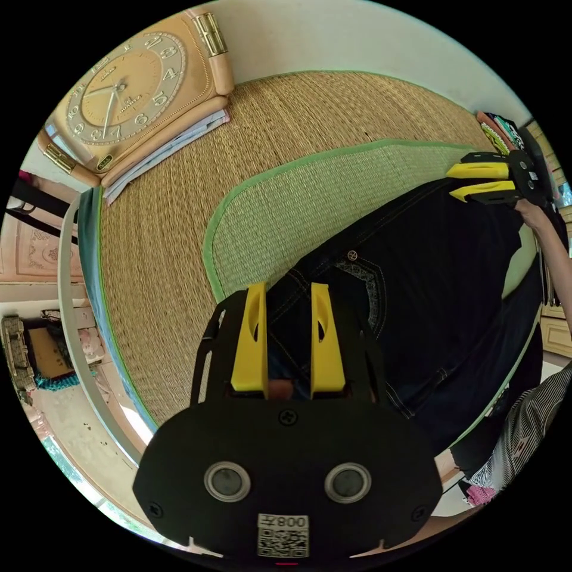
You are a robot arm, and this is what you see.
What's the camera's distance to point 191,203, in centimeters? 24.2 cm.
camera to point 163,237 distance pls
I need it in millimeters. 247 mm.
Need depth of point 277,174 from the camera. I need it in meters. 0.233 m.
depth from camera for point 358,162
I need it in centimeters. 22.7 cm.
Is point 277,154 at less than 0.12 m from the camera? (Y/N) N.
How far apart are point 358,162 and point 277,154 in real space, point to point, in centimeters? 14.3 cm.
